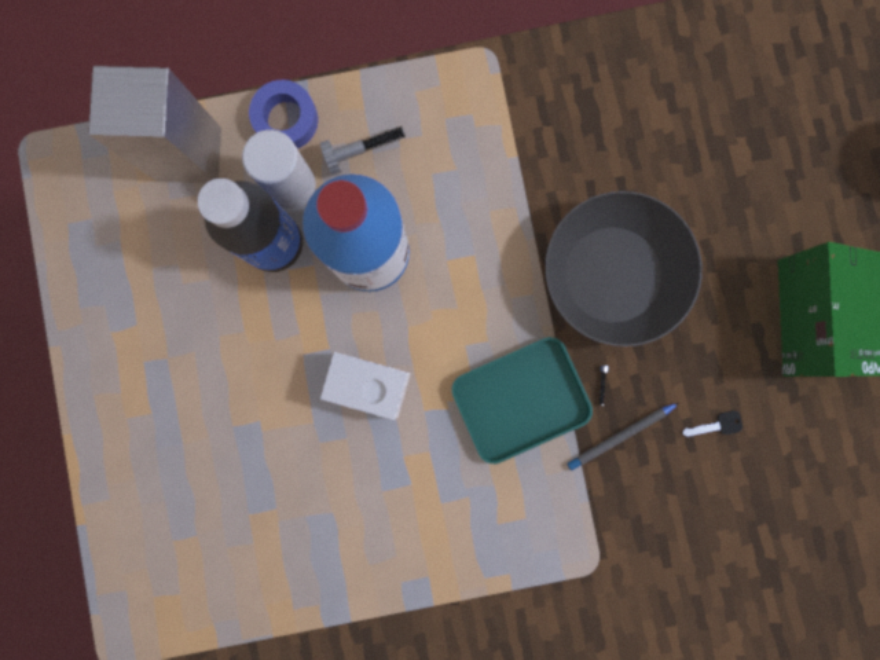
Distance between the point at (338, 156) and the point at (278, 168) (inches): 3.0 inches
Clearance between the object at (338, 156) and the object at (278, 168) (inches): 0.6 inches
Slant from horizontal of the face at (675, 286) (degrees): 54°
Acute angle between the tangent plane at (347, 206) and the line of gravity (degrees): 90°
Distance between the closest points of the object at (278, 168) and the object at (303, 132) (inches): 0.4 inches
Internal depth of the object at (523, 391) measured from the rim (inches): 0.4 inches
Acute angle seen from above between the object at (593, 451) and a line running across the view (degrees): 30°
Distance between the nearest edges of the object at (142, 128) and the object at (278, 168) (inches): 1.7 inches
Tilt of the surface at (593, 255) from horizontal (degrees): 0°
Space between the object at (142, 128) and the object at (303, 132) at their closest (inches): 1.2 inches
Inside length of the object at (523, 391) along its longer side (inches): 3.8 inches
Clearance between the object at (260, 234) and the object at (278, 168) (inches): 0.2 inches
